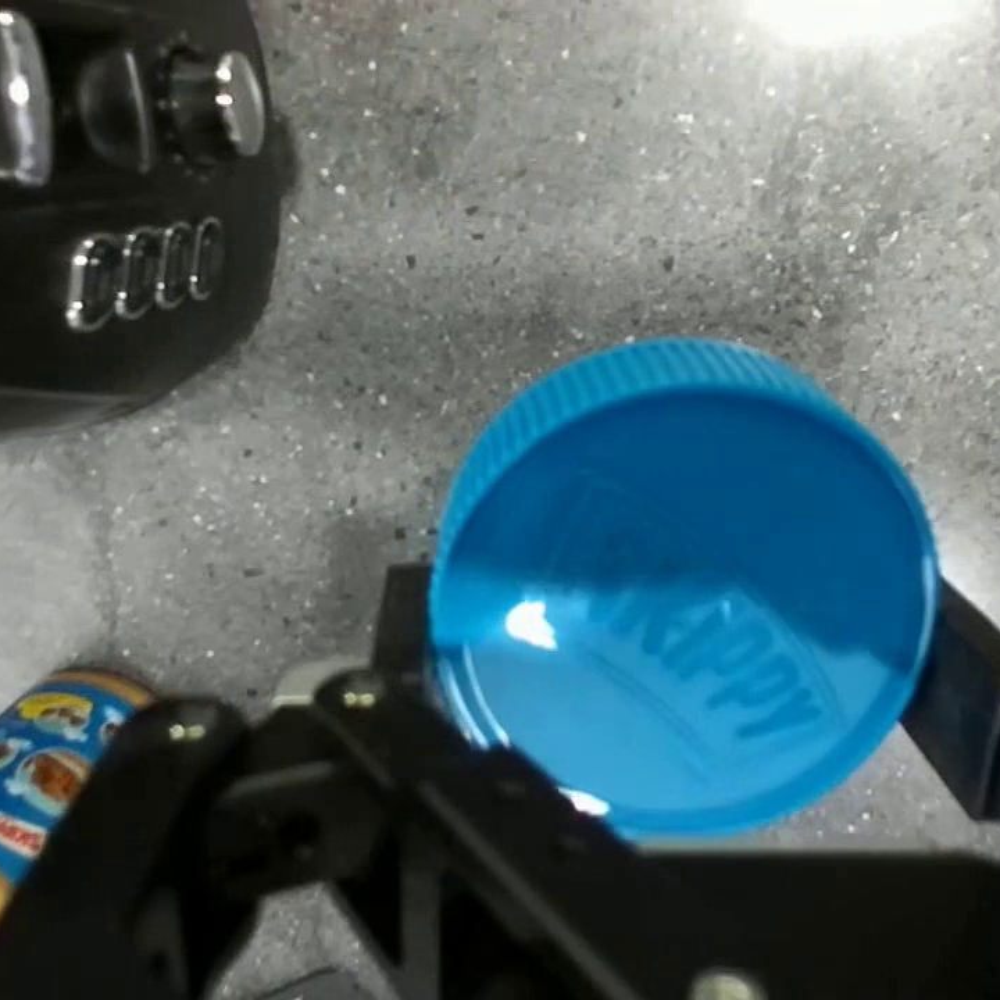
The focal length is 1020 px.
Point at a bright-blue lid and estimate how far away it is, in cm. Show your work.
Position in the image: (684, 595)
Endpoints: (471, 452), (897, 720)
Apparent size = √((897 - 471)² + (720 - 452)²) = 503 px
Real size ≈ 7.3 cm
Distance = focal length × real size / apparent size = 1020 × 7.3 / 503 = 14.8 cm
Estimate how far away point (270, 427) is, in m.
0.33
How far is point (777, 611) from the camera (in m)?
0.15
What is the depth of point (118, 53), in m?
0.20
